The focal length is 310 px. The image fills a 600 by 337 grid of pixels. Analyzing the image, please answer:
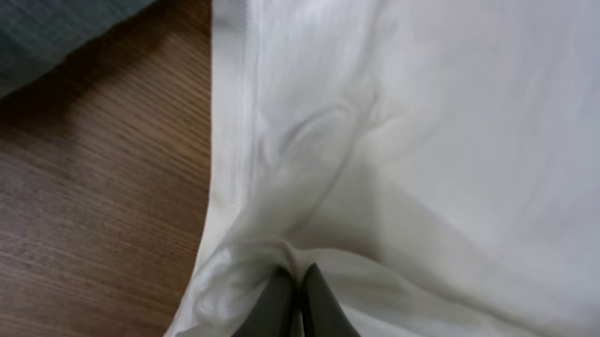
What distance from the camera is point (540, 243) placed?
209 mm

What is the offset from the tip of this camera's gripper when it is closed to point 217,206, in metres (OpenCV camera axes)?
(-0.040, -0.015, 0.056)

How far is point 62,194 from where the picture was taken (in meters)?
0.132

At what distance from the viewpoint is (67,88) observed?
0.409 ft

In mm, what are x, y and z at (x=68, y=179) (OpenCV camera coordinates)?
(-101, 4, 131)

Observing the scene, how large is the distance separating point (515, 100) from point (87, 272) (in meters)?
0.258

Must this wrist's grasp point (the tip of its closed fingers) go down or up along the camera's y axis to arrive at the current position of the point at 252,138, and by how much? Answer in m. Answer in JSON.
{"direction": "up", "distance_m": 0.049}

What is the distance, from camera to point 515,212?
0.204 m

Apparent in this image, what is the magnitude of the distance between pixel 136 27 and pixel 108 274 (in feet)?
0.372

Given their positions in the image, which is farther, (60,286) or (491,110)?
(491,110)

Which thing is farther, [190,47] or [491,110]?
[491,110]

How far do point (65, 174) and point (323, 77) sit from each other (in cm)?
12.6

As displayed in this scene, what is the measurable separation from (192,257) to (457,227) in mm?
159

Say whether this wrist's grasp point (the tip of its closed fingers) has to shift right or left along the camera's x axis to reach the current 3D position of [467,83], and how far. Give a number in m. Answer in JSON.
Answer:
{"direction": "right", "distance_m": 0.098}

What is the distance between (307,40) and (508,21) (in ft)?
0.410

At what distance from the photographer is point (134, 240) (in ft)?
0.471

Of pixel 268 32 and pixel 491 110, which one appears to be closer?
pixel 268 32

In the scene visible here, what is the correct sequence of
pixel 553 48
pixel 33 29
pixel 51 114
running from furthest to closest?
pixel 553 48, pixel 51 114, pixel 33 29

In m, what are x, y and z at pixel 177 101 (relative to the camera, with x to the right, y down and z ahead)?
(-0.055, -0.031, 0.137)

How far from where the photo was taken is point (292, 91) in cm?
15.1

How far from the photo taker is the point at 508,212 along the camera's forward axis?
0.203m

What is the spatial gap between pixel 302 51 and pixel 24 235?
0.490ft

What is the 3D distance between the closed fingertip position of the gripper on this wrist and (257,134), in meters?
0.078

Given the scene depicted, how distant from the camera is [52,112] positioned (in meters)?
0.125

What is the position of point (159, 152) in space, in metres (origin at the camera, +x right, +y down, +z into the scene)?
(-0.064, -0.008, 0.139)

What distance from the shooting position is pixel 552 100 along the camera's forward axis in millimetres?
191

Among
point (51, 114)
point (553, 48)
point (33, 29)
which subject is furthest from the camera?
point (553, 48)
